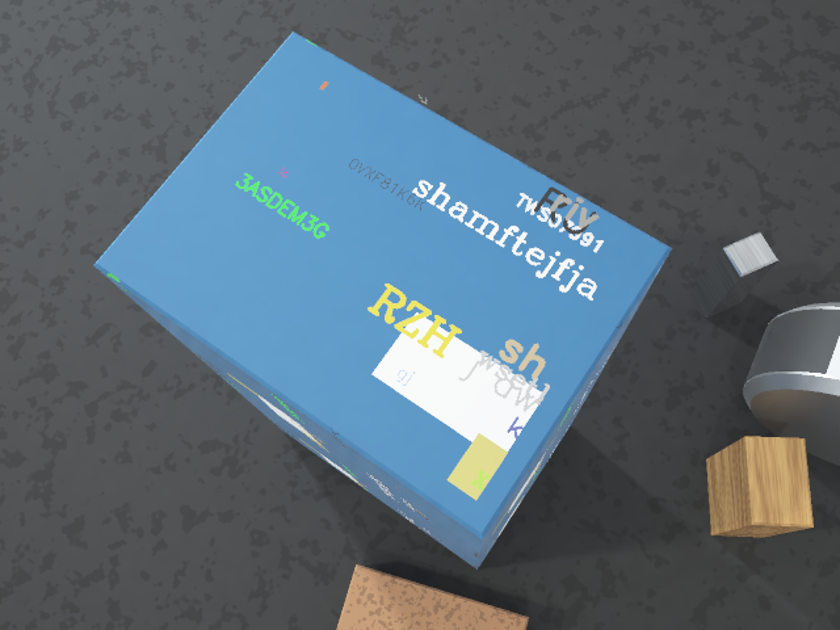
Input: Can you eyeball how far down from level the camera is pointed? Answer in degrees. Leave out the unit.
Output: 71
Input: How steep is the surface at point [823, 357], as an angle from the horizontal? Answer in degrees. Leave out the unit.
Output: 43
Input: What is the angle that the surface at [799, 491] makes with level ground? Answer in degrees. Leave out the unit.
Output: 0
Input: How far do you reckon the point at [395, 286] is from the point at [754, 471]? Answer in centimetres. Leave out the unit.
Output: 18
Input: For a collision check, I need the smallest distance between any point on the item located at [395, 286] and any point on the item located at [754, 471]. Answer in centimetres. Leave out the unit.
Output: 6
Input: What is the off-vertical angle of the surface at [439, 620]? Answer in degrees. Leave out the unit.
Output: 90
